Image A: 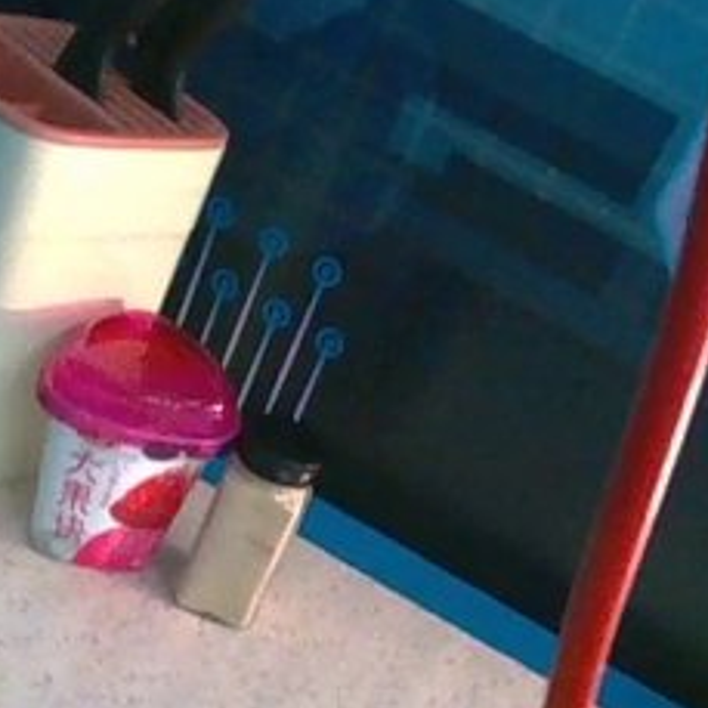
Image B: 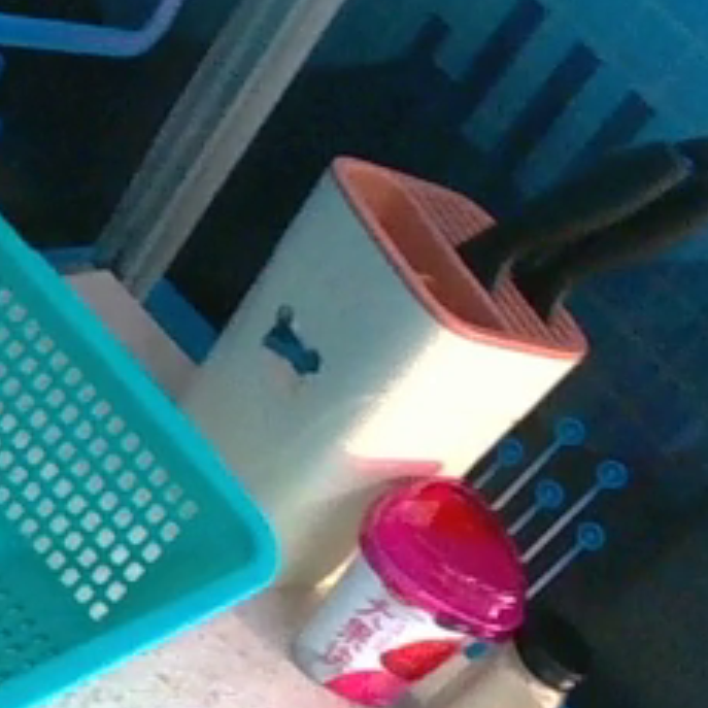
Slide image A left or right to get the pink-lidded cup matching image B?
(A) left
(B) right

B

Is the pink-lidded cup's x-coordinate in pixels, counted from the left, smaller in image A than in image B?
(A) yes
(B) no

A

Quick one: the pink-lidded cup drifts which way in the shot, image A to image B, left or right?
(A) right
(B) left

A

